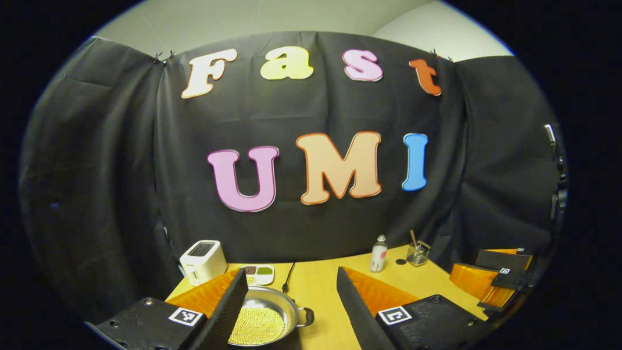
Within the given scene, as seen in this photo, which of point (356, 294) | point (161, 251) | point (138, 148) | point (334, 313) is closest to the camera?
point (356, 294)

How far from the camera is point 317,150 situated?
2.259 ft

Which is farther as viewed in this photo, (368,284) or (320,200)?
(320,200)

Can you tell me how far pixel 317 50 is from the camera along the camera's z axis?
2.177 feet

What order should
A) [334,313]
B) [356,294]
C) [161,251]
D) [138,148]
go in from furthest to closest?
[161,251] > [138,148] > [334,313] > [356,294]

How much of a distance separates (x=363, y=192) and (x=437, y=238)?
57.2 centimetres

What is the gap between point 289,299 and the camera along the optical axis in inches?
15.87

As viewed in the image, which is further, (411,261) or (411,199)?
(411,199)

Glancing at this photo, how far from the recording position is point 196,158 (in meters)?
0.687

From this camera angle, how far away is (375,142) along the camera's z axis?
0.703m

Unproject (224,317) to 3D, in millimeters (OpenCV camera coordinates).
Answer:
(-45, 89, 65)

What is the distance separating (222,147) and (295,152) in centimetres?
30.0

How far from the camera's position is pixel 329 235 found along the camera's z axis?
29.96 inches

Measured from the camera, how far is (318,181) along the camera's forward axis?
0.708 metres

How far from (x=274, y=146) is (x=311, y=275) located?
0.609 m

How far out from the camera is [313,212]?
0.736 meters

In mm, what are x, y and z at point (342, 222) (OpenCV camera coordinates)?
(137, 225, 755)

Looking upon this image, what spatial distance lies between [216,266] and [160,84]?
42.85 inches

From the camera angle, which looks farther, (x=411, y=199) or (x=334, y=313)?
(x=411, y=199)

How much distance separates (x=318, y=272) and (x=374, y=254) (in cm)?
24.6

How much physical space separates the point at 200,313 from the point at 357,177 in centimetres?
71.0

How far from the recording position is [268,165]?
0.698 meters

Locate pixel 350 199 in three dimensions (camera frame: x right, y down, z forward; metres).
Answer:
(0.161, 0.109, 0.739)
